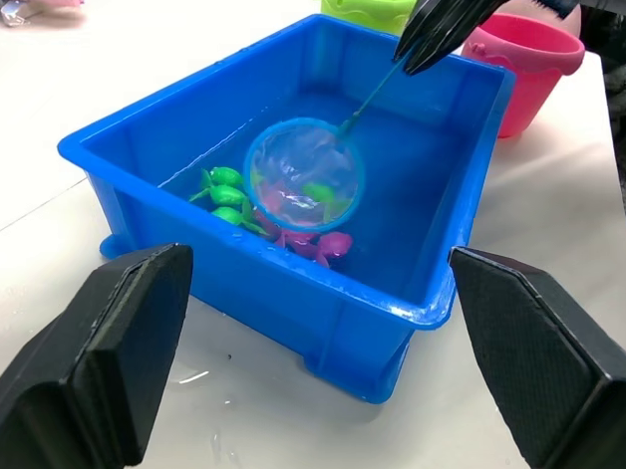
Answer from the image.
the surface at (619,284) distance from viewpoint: 284mm
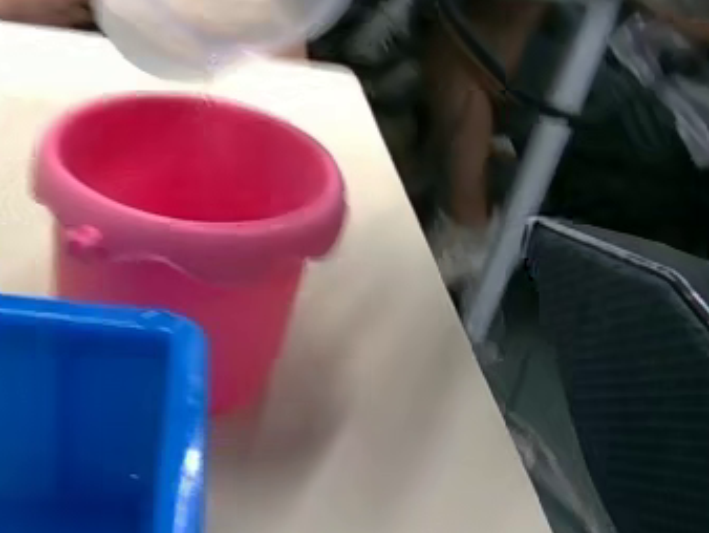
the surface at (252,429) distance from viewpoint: 334mm
